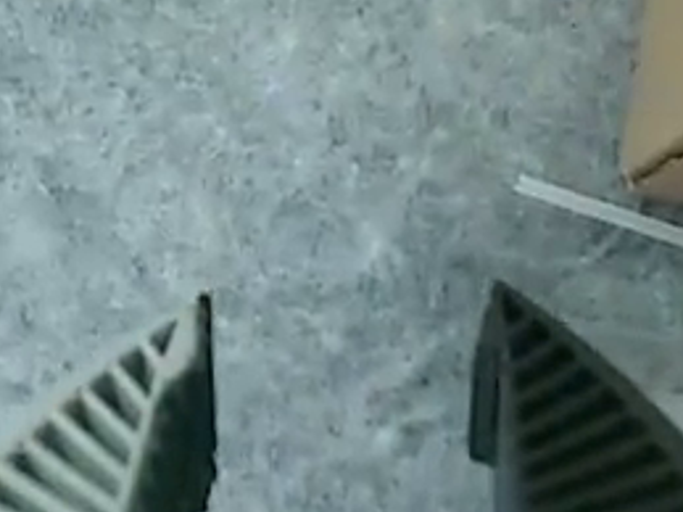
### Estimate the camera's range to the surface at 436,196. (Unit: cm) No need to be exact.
Roughly 20cm.

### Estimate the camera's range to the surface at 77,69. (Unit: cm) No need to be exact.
Roughly 20cm.

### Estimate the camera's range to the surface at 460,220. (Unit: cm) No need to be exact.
Roughly 20cm.

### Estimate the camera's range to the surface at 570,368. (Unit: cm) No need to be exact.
Roughly 12cm.

